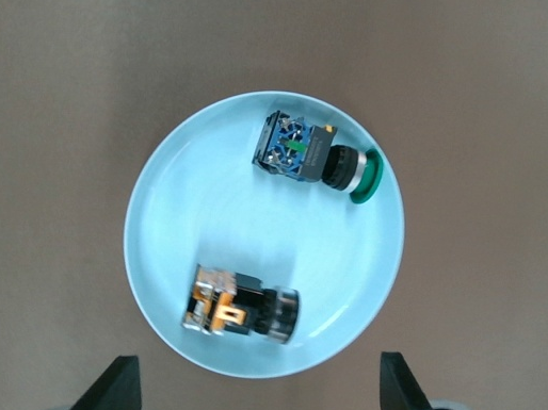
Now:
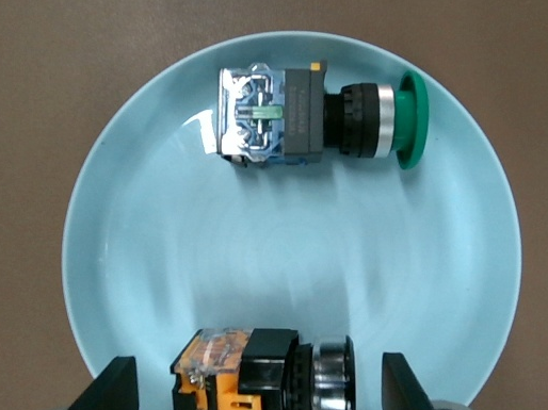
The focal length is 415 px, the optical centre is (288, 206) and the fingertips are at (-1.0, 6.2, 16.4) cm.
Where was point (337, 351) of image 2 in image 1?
[291, 298]
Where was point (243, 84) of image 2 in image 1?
[288, 124]
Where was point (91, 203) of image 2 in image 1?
[159, 160]
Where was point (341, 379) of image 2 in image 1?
[290, 314]
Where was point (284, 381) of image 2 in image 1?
[258, 306]
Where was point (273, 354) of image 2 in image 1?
[255, 289]
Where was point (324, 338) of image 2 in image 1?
[283, 288]
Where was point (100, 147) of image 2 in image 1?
[182, 126]
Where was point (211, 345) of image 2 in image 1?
[209, 275]
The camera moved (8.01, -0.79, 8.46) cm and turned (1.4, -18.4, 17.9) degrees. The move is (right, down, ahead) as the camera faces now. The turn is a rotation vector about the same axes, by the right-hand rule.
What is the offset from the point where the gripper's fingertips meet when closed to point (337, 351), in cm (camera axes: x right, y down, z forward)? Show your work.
In image 1: (291, 298)
Lens distortion: small
Without the rotation = (291, 298) rotated by (-1.4, 18.4, -17.9) degrees = (461, 288)
Parallax in x = 461 − 337 = 124 px
Pixels from centre = 461 − 288 = 173 px
Depth = (focal length × move right − pixels from centre × move ahead) / parallax = (415 × 8.01 − 173 × 8.46) / 124 = (3324.15 − 1463.58) / 124 = 1860.57 / 124 = 15.0 cm
Right of the camera = (x − centre x) × depth / focal length = (337 − 288) × 15.0 / 415 = 1.8 cm
Down from the camera = (y − centre y) × depth / focal length = (351 − 206) × 15.0 / 415 = 5.2 cm
Offset = (right, down, depth) − fingertips = (1.8, 5.2, 15.0) − (-1.0, 6.2, 16.4) = (2.8, -1.0, -1.4) cm
Is that point where the fingertips would close? maybe
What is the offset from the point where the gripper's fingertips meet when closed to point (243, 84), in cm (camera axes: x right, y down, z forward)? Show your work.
In image 1: (288, 124)
Lens distortion: small
Without the rotation = (288, 124) rotated by (-1.4, 18.4, -17.9) degrees = (398, 114)
Parallax in x = 398 − 243 = 155 px
Pixels from centre = 398 − 288 = 110 px
Depth = (focal length × move right − pixels from centre × move ahead) / parallax = (415 × 8.01 − 110 × 8.46) / 155 = (3324.15 − 930.6) / 155 = 2393.55 / 155 = 15.4 cm
Right of the camera = (x − centre x) × depth / focal length = (243 − 288) × 15.4 / 415 = -1.7 cm
Down from the camera = (y − centre y) × depth / focal length = (84 − 206) × 15.4 / 415 = -4.5 cm
Offset = (right, down, depth) − fingertips = (-1.7, -4.5, 15.4) − (-1.0, 6.2, 16.4) = (-0.7, -10.7, -1.0) cm
Is that point where the fingertips would close? no
